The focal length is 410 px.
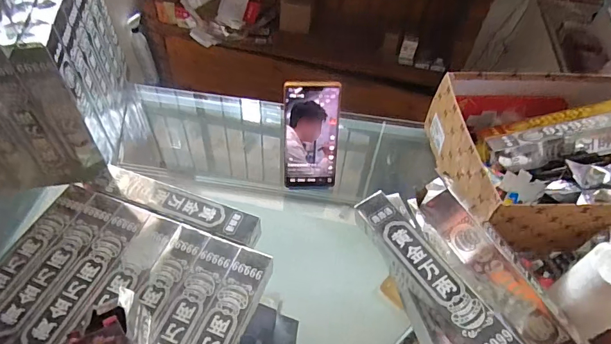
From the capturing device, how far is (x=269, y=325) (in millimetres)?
657

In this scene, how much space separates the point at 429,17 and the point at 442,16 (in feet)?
0.17

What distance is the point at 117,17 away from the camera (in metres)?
1.48

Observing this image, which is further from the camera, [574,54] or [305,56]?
[305,56]

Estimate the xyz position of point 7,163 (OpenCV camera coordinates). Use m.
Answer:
(-0.382, -0.011, 0.530)

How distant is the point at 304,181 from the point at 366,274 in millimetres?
343

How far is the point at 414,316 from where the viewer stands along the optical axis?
1.535ft

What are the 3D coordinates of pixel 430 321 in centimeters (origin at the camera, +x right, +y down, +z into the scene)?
(13.7, 16.4, 45.3)

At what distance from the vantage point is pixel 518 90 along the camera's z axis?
2.078 ft

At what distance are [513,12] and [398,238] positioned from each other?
1.46m

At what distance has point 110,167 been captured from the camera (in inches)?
22.17

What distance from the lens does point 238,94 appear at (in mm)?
1743

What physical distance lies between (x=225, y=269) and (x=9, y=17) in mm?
351

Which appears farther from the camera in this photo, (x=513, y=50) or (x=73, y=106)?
(x=513, y=50)

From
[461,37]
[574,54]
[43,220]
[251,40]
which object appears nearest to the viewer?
[43,220]

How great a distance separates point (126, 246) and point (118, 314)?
140 mm

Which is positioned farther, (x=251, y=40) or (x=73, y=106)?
(x=251, y=40)

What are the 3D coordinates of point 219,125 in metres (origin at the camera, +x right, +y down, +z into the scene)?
(-0.525, -0.283, 2.512)

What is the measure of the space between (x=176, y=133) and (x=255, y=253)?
7.462 ft

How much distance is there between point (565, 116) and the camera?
588mm

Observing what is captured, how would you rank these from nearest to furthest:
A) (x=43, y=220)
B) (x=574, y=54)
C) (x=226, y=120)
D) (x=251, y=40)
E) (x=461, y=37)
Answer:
(x=43, y=220), (x=574, y=54), (x=461, y=37), (x=251, y=40), (x=226, y=120)

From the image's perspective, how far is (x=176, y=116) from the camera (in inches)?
99.83

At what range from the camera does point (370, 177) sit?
7.863ft
